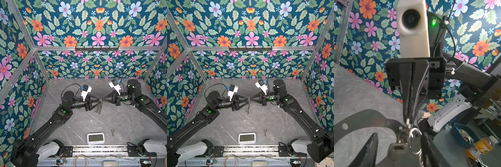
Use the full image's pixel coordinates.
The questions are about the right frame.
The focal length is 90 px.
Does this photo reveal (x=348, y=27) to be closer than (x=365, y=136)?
No

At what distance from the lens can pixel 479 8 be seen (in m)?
0.59

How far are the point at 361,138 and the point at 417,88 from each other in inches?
15.70

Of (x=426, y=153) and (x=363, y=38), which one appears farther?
(x=363, y=38)

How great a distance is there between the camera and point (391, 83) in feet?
0.56

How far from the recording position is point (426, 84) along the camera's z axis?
0.513ft

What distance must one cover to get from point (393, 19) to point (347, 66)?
50.8 cm

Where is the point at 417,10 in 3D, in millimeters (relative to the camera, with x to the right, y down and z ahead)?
(-1, -79, 110)

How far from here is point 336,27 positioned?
21.21 inches

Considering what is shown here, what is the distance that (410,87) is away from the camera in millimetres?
122

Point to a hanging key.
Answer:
[397, 149]

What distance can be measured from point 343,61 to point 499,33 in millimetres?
1077

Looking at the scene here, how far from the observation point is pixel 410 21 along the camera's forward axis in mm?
119

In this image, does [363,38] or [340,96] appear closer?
[340,96]

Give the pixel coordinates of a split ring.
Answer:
(414,143)

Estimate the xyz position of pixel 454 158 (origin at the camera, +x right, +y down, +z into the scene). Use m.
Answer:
(0.217, 0.423, 0.606)

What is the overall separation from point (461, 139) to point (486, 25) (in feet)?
2.32

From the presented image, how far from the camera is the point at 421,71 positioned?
133 millimetres

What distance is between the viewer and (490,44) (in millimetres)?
662
